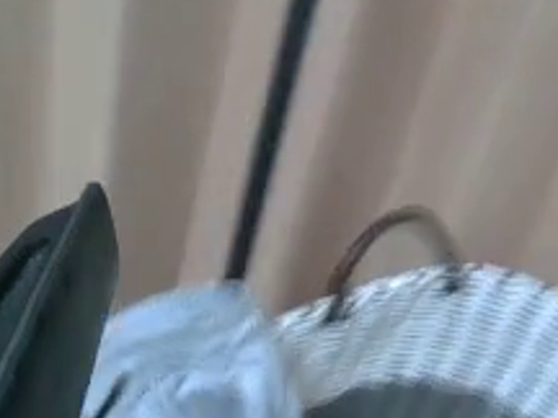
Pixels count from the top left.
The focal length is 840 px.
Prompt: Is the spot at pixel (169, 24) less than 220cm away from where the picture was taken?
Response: Yep

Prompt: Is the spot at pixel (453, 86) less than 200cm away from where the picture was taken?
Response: Yep

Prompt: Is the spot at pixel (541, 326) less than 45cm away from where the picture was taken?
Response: Nope

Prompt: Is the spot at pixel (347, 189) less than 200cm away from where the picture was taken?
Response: Yep

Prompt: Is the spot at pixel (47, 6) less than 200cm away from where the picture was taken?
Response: Yep

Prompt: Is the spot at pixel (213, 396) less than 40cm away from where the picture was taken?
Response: Nope

